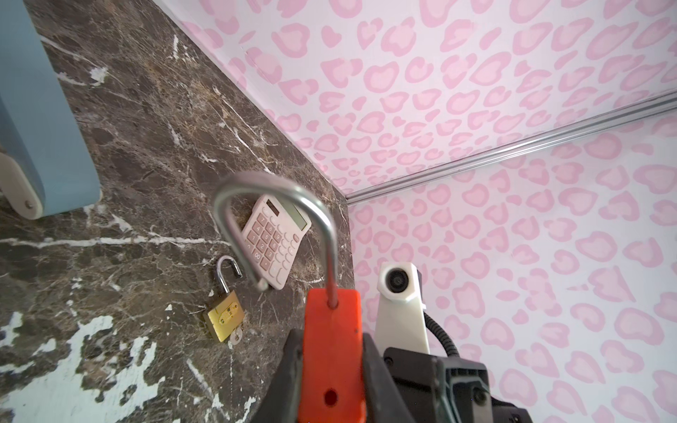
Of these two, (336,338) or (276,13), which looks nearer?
(336,338)

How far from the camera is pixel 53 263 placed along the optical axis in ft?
0.614

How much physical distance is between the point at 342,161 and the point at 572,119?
0.631 meters

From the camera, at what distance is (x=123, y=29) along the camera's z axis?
0.917ft

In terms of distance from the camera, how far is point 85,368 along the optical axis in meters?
0.189

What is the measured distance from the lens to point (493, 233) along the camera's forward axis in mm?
685

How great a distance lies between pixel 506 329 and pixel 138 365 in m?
0.762

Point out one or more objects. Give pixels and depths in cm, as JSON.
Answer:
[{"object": "shackle", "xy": [330, 263], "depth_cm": 7.5}, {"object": "brass padlock", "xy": [223, 314], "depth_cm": 29.2}]

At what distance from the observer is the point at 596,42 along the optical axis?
1.529 feet

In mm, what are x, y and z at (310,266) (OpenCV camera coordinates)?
(-41, 116, 533)

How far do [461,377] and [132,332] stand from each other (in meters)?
0.274

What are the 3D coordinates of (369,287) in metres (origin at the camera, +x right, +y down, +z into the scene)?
(0.137, 0.241, 0.802)

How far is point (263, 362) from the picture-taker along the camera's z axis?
1.155ft

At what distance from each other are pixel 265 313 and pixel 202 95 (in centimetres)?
33.3

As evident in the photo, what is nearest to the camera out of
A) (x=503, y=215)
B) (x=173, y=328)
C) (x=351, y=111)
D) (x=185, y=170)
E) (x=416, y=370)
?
(x=416, y=370)

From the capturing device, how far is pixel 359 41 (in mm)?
431

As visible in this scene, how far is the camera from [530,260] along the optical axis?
0.629m

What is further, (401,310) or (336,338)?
(401,310)
